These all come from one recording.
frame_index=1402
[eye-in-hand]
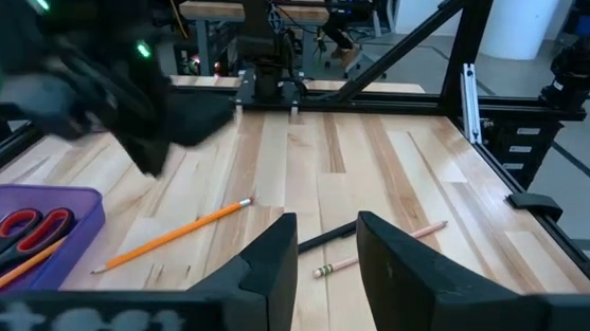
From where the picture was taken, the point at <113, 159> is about 514 millimetres away.
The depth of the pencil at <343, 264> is 358 millimetres.
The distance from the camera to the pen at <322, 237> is 382 millimetres.
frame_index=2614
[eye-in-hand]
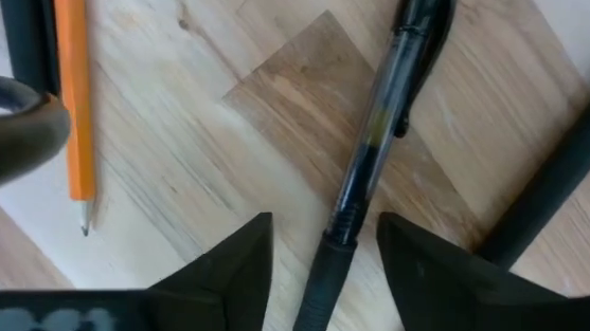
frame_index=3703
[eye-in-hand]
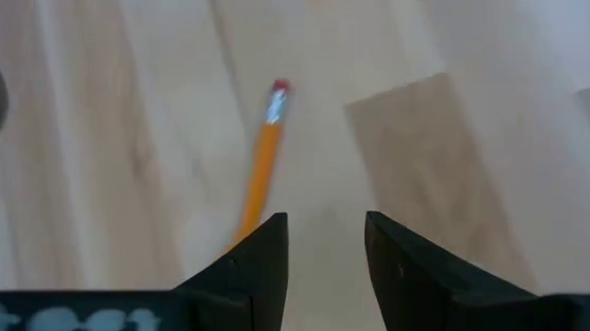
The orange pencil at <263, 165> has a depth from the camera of 148 millimetres.
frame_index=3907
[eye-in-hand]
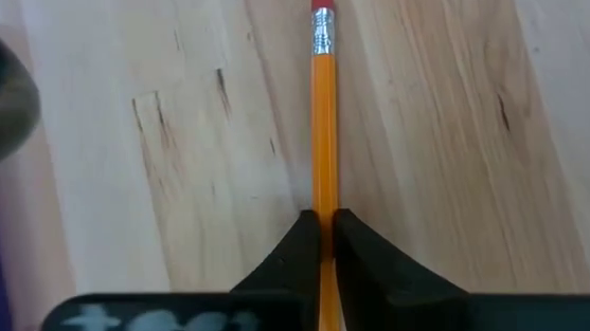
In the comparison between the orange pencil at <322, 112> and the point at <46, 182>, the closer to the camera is the orange pencil at <322, 112>.
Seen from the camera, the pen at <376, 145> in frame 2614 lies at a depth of 91 millimetres.
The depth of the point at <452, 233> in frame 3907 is 94 millimetres.
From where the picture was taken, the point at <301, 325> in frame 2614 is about 108 millimetres away.
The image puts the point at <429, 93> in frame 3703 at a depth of 145 millimetres.
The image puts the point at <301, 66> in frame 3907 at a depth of 104 millimetres.
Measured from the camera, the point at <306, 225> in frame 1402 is 409 millimetres away.
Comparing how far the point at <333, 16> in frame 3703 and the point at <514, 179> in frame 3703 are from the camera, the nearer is the point at <514, 179> in frame 3703.
